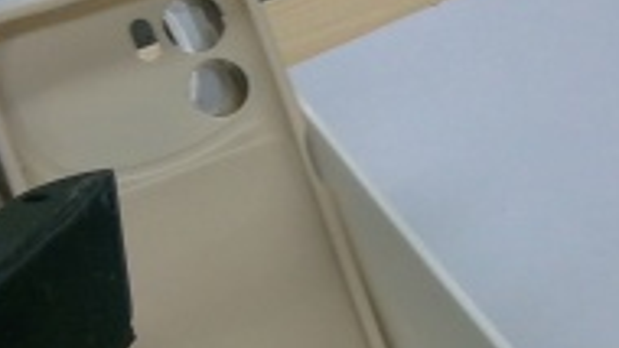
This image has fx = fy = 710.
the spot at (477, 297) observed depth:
27.5 centimetres.
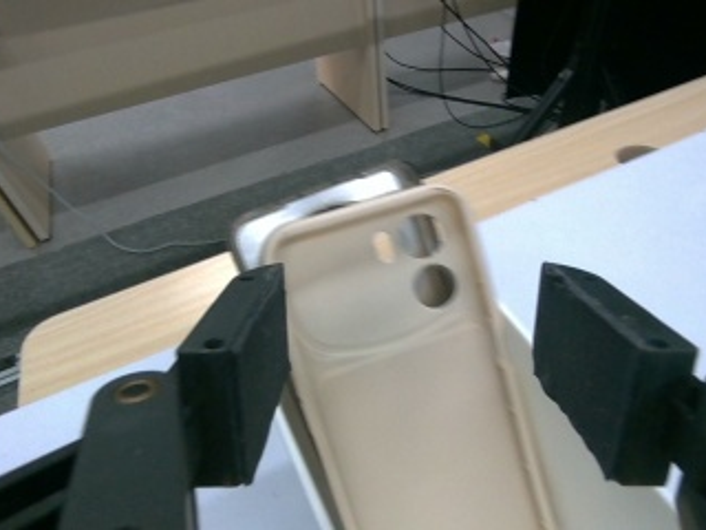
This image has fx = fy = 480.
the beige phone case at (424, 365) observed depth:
19.0 centimetres.
